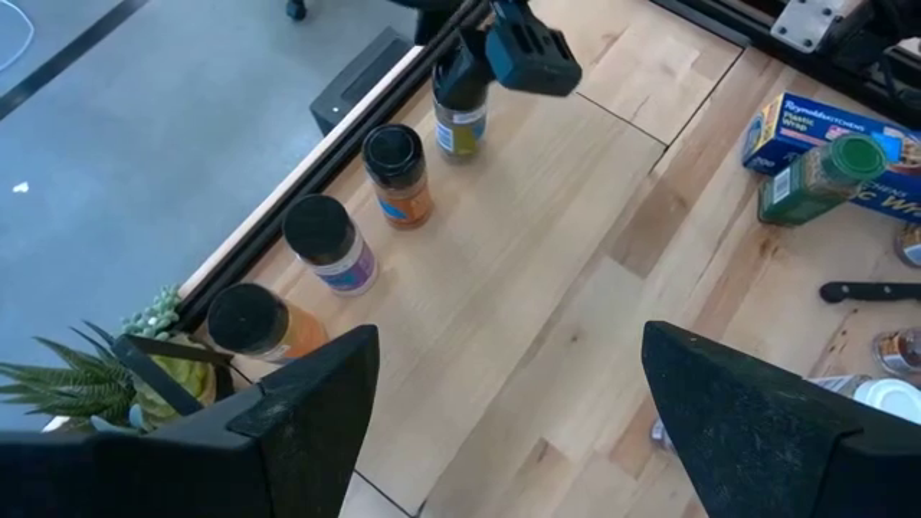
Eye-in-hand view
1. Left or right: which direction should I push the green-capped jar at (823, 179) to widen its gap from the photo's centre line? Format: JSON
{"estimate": "right"}
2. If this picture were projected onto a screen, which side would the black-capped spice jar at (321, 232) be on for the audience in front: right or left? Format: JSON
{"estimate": "left"}
